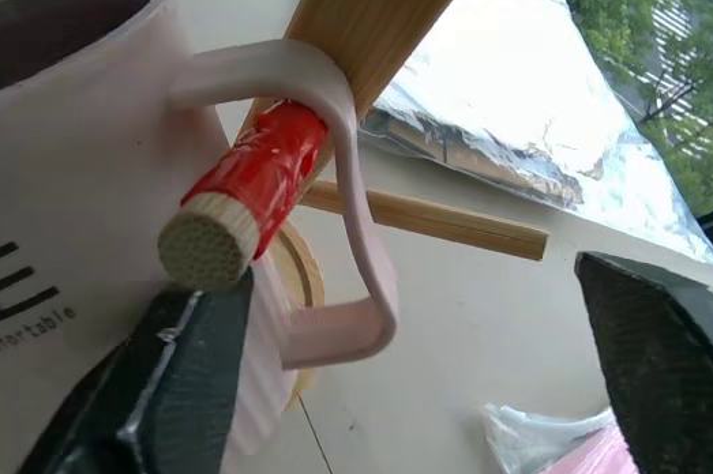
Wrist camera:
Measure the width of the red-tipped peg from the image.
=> 0.012 meters
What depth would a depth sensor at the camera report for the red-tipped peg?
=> 0.067 meters
